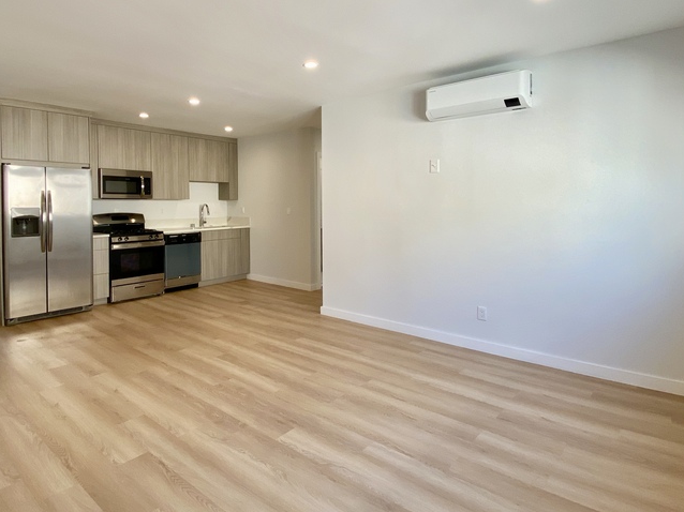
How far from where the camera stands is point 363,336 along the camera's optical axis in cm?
423

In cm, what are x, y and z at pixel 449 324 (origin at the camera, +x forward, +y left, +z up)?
(414, -99, -62)

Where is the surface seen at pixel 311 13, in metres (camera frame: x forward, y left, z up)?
(2.32, 0.20, 1.51)

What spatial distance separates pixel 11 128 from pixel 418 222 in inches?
179

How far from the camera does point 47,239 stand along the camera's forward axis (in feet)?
14.1

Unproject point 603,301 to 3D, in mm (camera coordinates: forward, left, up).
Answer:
(3401, -1931, -306)

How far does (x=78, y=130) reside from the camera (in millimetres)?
4451

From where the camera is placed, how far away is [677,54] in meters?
2.96

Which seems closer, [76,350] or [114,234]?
[76,350]

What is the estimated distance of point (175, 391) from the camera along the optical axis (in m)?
2.85

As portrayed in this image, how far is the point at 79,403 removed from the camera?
8.48ft

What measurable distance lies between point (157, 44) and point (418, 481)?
316 centimetres

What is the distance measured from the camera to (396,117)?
415cm

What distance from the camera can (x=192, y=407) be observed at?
2653mm

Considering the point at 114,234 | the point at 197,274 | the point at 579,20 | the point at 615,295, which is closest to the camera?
the point at 579,20

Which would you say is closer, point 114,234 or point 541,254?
point 541,254

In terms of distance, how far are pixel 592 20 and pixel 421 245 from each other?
2.21m

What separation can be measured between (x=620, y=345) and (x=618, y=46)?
7.26ft

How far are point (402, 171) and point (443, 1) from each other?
6.54 feet

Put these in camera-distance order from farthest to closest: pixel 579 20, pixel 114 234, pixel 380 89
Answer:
pixel 114 234
pixel 380 89
pixel 579 20

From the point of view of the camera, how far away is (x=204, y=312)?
4948mm

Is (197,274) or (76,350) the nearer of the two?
(76,350)

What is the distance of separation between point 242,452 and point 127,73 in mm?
3157
